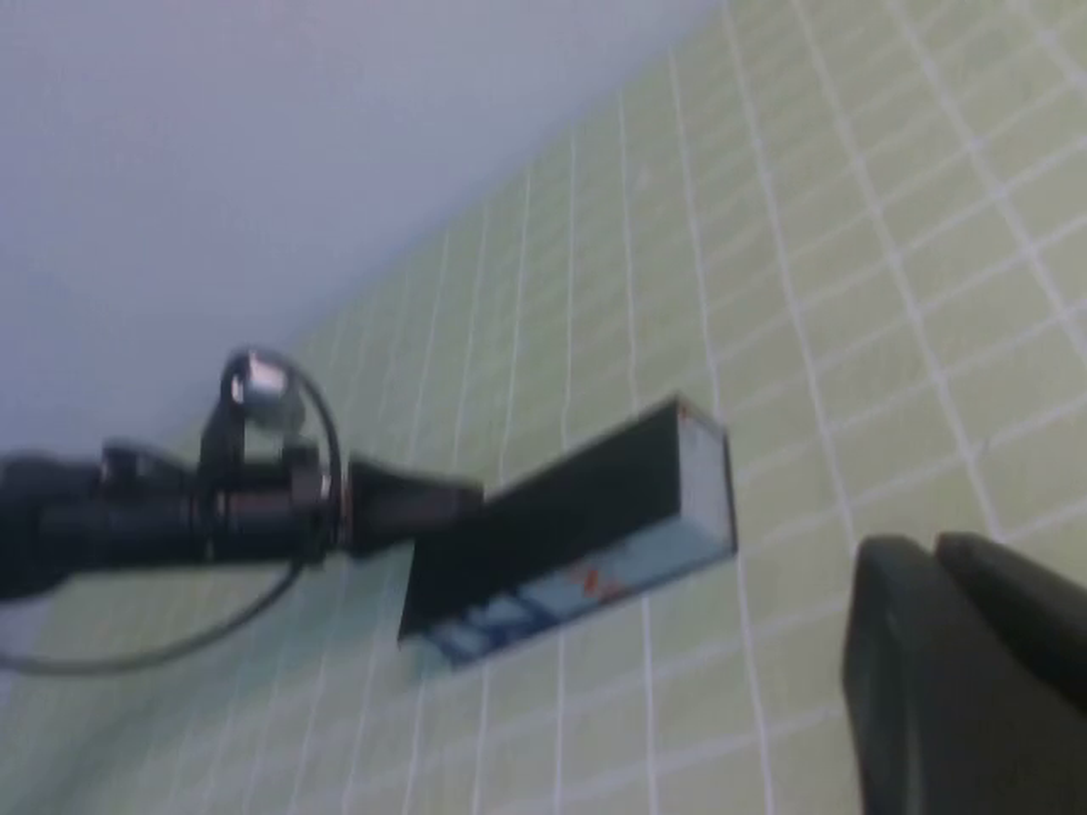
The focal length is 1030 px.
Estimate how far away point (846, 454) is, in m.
0.41
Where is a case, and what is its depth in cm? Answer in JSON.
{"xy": [578, 518], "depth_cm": 44.8}
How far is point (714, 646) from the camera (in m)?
0.41
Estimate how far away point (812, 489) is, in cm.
41.3
